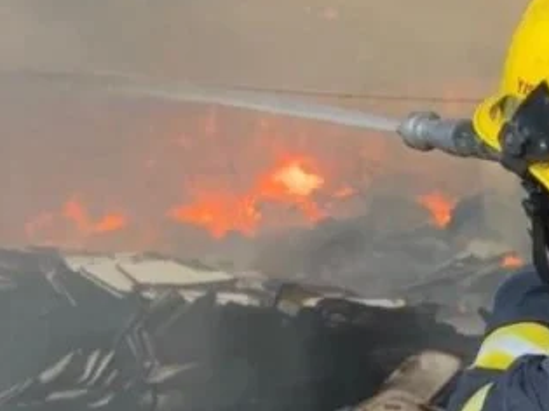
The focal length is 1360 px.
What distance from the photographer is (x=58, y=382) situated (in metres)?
3.33

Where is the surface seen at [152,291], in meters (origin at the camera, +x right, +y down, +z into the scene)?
(-0.32, 0.23, 3.65)

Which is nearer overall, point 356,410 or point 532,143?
point 532,143

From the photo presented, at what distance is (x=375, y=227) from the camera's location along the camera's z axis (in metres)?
4.31

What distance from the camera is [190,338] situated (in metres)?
3.46

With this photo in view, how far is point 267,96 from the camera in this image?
4.15m

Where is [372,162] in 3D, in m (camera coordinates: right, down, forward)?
(0.32, -0.14, 4.43)

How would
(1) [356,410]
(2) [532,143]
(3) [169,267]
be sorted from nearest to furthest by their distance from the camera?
1. (2) [532,143]
2. (1) [356,410]
3. (3) [169,267]

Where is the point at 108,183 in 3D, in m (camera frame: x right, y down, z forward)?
(-0.49, -0.06, 4.12)

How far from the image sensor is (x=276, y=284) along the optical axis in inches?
150

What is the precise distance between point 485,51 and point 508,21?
12cm

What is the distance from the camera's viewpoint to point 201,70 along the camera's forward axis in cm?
412

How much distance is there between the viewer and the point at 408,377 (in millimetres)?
3234

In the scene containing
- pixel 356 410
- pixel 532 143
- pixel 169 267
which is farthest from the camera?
pixel 169 267

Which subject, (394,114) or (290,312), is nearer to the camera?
(290,312)

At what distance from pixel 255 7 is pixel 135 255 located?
84 centimetres

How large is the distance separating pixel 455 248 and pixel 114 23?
4.07 feet

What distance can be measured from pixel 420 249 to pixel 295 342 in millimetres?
920

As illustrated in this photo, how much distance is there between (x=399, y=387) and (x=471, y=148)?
1.61 m

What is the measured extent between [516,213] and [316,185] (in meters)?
0.65

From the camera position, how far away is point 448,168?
4.43 m

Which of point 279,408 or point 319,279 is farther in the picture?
point 319,279

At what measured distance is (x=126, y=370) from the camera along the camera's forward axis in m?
3.36
